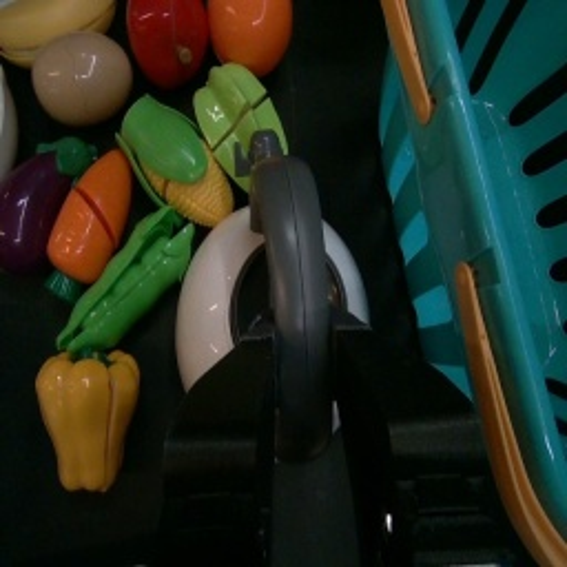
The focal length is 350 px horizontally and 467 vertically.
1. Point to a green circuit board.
I don't see a green circuit board.
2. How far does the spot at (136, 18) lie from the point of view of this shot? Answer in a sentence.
It's roughly 8.4 in from the lens.
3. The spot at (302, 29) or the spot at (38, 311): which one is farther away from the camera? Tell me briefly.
The spot at (302, 29), by depth.
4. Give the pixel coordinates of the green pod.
(131, 277)
